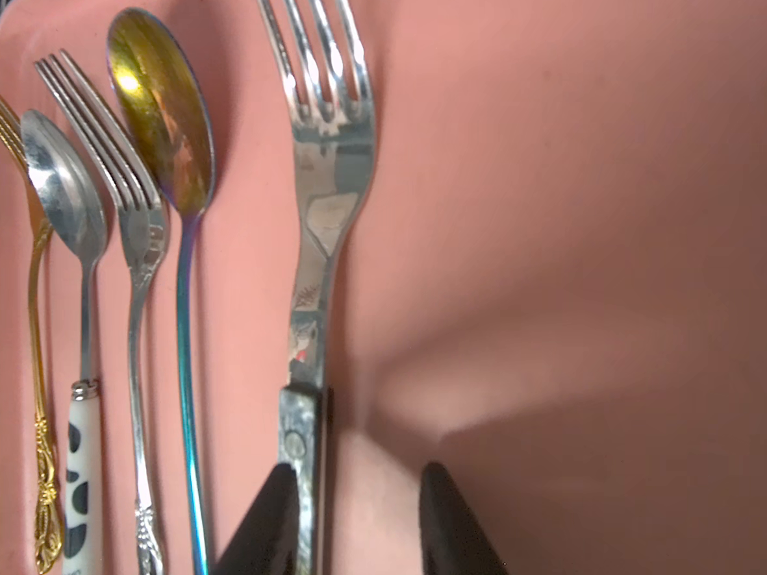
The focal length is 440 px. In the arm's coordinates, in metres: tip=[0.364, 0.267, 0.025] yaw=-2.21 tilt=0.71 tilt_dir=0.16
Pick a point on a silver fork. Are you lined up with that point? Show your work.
Silver fork: at (335, 124)
Where the gripper would land, going straight down: (384, 463)
Offset right in the image ≈ -0.012 m
Offset up in the image ≈ 0.076 m
Image right, in the arm's axes = (cos(yaw), sin(yaw)) = (cos(-2.21), sin(-2.21)) = (-0.597, -0.803)
Image up, in the arm's axes = (-sin(yaw), cos(yaw)) = (0.803, -0.597)
Move = offset right · image right + offset up · image up = -0.012 · (-0.597, -0.803) + 0.076 · (0.803, -0.597) = (0.068, -0.036) m
New position = tip + move = (0.364, 0.267) + (0.068, -0.036) = (0.432, 0.231) m
Distance to move = √(0.068² + (-0.036)²) = 0.077 m
Lined up (within 0.02 m)? 0.077 ≥ 0.02, so no
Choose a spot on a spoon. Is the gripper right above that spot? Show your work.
Spoon: at (153, 78)
Where the gripper would land, going straight down: (384, 463)
Offset right in the image ≈ -0.053 m
Offset up in the image ≈ 0.089 m
Image right, in the arm's axes = (cos(yaw), sin(yaw)) = (cos(-2.21), sin(-2.21)) = (-0.597, -0.803)
Image up, in the arm's axes = (-sin(yaw), cos(yaw)) = (0.803, -0.597)
Move = offset right · image right + offset up · image up = -0.053 · (-0.597, -0.803) + 0.089 · (0.803, -0.597) = (0.103, -0.011) m
New position = tip + move = (0.364, 0.267) + (0.103, -0.011) = (0.467, 0.256) m
Distance to move = √(0.103² + (-0.011)²) = 0.104 m
Lined up (within 0.02 m)? 0.104 ≥ 0.02, so no
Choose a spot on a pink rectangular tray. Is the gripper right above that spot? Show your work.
Pink rectangular tray: at (647, 270)
Where the gripper would land, going straight down: (384, 463)
Offset right in the image ≈ 0.052 m
Offset up in the image ≈ 0.045 m
Image right, in the arm's axes = (cos(yaw), sin(yaw)) = (cos(-2.21), sin(-2.21)) = (-0.597, -0.803)
Image up, in the arm's axes = (-sin(yaw), cos(yaw)) = (0.803, -0.597)
Move = offset right · image right + offset up · image up = 0.052 · (-0.597, -0.803) + 0.045 · (0.803, -0.597) = (0.005, -0.069) m
New position = tip + move = (0.364, 0.267) + (0.005, -0.069) = (0.369, 0.198) m
Distance to move = √(0.005² + (-0.069)²) = 0.069 m
Lined up (within 0.02 m)? 0.069 ≥ 0.02, so no
